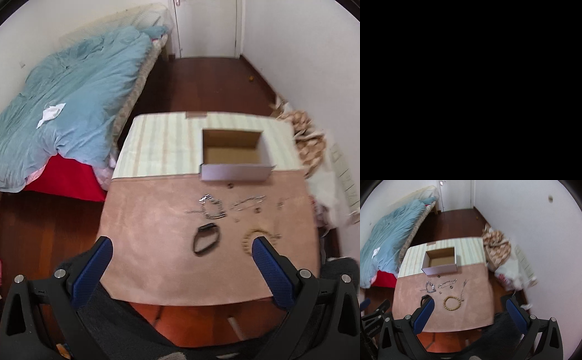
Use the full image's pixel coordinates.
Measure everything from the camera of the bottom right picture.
What's the depth of the surface at 453,216 in this frame, in cm? Just the number.
Answer: 167.8
Estimate the distance between the camera and the open cardboard box at 440,261. Use cm. Just the number.
Answer: 48.0
Between the pink mat at 476,304 and the crumpled paper bag at 497,245, what's the distance, in cm? Just the number.
Answer: 70.7
Between the surface at 449,218 and the open cardboard box at 440,261, what's the distance, in cm? Just the number.
Answer: 170.9
What's the camera's distance to the crumpled paper bag at 497,245, in cm? Just the number.
Answer: 85.1
